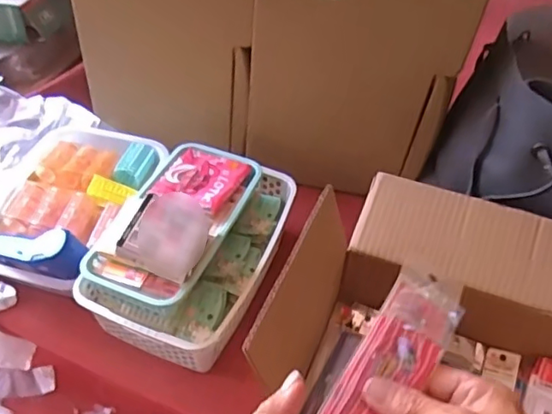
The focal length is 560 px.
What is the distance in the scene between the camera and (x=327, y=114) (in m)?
0.838

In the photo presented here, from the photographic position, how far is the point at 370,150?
0.852m

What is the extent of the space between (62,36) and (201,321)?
756mm

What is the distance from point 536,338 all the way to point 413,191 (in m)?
0.222

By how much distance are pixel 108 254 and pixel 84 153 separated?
0.267m

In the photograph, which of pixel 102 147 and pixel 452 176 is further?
pixel 102 147

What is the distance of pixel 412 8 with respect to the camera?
690 millimetres

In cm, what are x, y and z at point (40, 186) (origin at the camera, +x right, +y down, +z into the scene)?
(-35.5, -3.1, 82.7)

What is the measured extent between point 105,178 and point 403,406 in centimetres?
61.5

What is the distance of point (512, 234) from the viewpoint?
0.646m

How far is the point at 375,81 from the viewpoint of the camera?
780mm

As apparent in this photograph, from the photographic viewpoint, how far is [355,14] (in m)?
0.722

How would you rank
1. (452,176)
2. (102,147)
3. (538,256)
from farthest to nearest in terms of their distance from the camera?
(102,147), (452,176), (538,256)

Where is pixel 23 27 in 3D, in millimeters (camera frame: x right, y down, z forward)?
(-494, -349, 1087)

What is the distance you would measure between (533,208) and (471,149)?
10.8cm

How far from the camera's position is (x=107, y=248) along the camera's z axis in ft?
2.197

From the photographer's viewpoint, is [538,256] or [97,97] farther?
[97,97]

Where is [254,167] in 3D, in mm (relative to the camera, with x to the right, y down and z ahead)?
(-31, -54, 778)

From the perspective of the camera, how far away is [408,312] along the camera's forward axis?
350 mm

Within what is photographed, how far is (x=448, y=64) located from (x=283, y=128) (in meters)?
0.256

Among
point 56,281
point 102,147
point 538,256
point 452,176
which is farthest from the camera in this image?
point 102,147

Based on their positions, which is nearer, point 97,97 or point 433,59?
point 433,59

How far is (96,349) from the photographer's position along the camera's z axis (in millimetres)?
818
